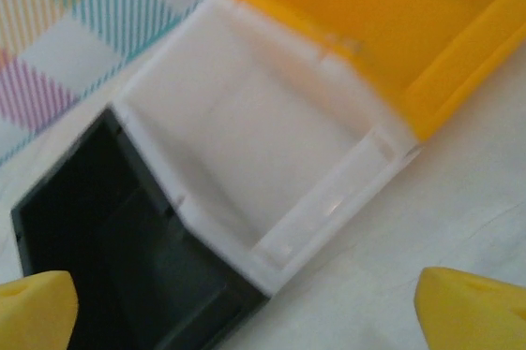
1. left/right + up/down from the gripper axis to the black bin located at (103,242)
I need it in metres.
left: 0.124 m / down: 0.149 m
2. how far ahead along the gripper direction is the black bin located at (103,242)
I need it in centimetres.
roughly 19.2 cm
